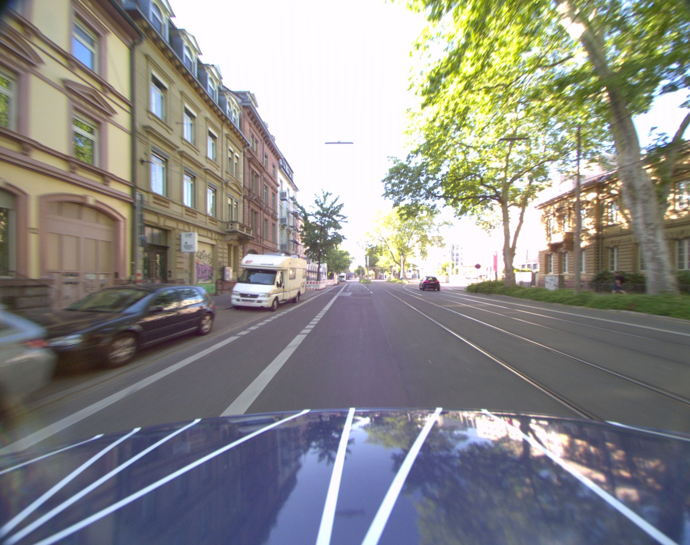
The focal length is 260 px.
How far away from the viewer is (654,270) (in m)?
9.73

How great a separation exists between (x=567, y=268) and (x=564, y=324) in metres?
25.8

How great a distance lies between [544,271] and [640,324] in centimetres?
2644

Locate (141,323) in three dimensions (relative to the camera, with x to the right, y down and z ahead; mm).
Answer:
(-3946, 1002, 5107)

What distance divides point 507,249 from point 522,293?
4.43 m

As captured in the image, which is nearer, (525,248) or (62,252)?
(62,252)

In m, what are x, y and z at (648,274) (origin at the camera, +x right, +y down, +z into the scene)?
(12.19, 0.07, 9.94)

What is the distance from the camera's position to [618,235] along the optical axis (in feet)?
71.7

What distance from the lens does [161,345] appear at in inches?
221

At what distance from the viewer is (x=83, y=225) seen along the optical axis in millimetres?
10177

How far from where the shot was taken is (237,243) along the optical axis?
21.3 meters

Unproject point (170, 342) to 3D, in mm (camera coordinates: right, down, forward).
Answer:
(-3916, 1587, 5887)

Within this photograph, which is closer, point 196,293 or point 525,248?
point 196,293

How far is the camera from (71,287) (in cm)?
974

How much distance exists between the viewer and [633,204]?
34.1 feet

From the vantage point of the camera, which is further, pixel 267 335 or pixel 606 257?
pixel 606 257

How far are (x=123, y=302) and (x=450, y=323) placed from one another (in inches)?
342

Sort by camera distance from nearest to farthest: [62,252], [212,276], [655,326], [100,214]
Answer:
1. [655,326]
2. [62,252]
3. [100,214]
4. [212,276]

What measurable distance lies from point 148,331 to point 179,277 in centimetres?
1075

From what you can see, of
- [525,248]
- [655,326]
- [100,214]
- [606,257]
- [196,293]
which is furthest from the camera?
[525,248]

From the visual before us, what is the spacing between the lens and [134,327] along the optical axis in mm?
4913

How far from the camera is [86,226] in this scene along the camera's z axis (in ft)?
33.8

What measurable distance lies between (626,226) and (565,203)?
708 centimetres
